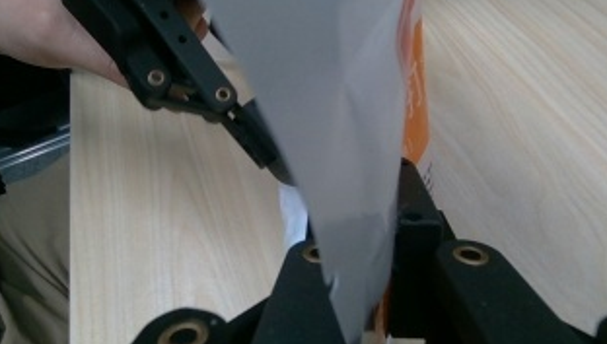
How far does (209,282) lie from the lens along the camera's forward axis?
22.3cm

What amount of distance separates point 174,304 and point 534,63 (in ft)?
0.835

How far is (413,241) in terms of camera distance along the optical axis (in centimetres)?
7.4

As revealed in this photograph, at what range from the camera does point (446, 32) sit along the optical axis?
289mm

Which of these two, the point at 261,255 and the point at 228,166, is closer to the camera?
the point at 261,255

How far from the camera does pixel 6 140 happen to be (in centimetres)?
125.3

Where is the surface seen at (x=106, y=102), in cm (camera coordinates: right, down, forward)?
(-14.8, -5.3, 32.3)

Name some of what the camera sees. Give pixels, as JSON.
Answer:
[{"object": "pouch", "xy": [325, 84]}]

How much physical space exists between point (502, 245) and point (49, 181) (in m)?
0.398

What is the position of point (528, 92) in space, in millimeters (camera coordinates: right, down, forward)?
(136, -48, 245)

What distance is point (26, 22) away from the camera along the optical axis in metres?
0.201

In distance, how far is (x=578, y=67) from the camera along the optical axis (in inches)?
9.72

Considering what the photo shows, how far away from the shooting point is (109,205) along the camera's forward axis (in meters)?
0.267

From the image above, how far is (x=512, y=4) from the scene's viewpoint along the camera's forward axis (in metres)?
0.289

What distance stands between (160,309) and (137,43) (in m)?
0.137

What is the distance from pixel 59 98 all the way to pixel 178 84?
51.76 inches

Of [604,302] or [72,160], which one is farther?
[72,160]

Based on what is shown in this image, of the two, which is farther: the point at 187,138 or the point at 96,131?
the point at 96,131
